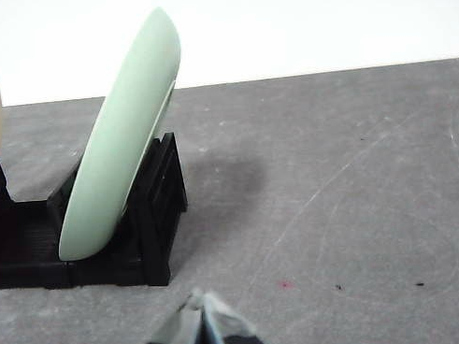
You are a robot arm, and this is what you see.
What size is the plate seen at x=133, y=110 along its longest edge, in inches? Roughly is fine. Format: JSON
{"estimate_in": 7}
What is the depth value of the plate seen at x=133, y=110, in inches? Roughly is fine. Format: JSON
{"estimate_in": 9}
